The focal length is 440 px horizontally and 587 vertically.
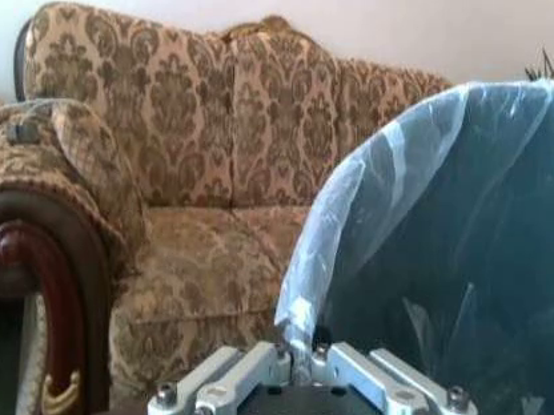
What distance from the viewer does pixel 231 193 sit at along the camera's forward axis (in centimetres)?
176.2

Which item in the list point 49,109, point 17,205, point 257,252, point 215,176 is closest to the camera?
point 17,205

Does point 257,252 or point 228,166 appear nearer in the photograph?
point 257,252

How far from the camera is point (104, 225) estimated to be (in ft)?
3.593

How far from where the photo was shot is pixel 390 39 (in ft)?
7.829

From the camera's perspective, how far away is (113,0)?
1723 millimetres

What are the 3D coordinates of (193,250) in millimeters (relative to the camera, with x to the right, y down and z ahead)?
(-255, 98, 1323)

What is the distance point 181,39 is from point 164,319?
34.68 inches

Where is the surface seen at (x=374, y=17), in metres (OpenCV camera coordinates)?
(0.526, -0.770, 2.314)

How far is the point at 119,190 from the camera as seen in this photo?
1.154 metres

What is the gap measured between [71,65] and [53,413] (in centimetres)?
84.5

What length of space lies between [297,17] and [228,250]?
3.692ft

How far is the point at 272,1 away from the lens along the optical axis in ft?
6.685

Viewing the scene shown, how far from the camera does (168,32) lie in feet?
5.285

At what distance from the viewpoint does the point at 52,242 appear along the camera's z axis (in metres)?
0.983

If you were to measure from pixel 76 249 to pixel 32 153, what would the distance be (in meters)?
0.229

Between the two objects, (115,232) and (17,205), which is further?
(115,232)

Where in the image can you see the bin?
(509,270)
